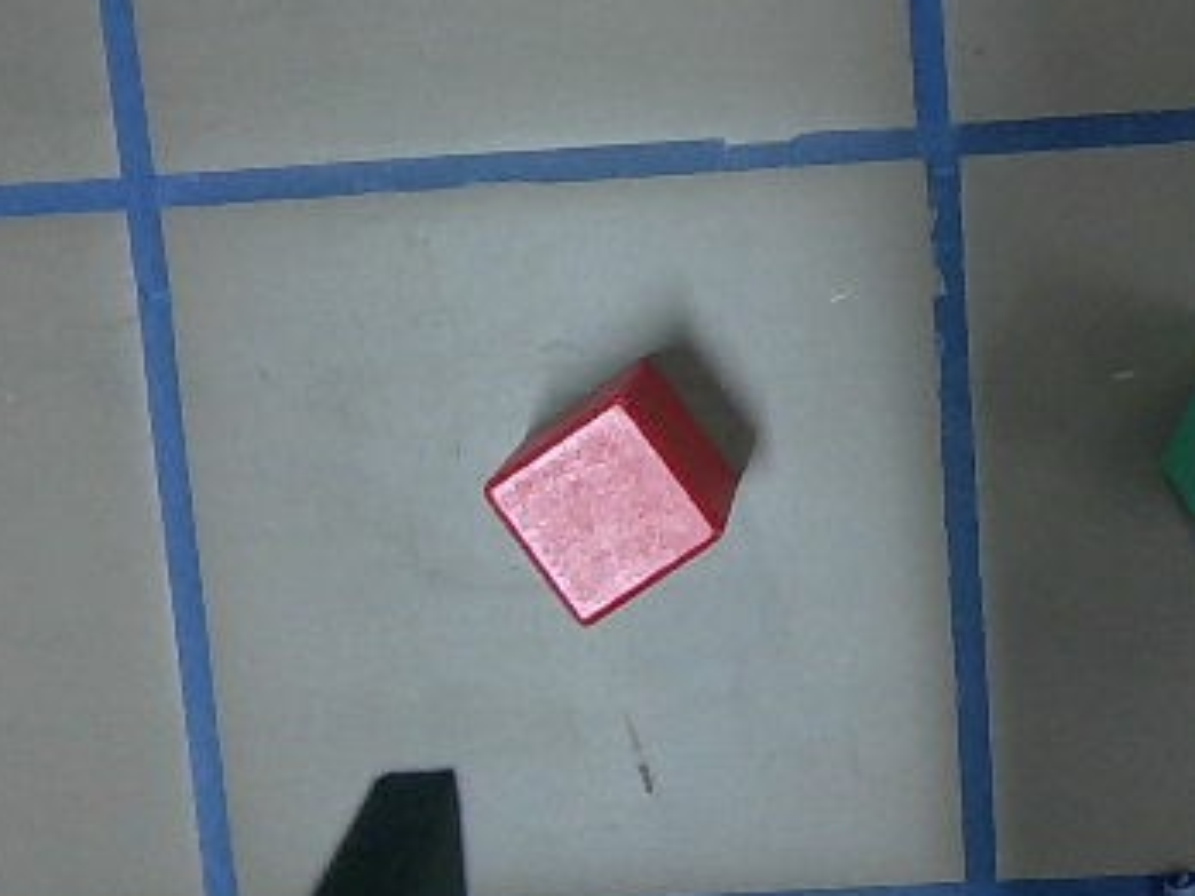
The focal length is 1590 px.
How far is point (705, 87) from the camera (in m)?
0.469
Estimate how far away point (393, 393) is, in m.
0.484
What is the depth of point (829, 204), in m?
0.473
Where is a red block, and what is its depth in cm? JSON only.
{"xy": [609, 496], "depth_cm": 43.2}
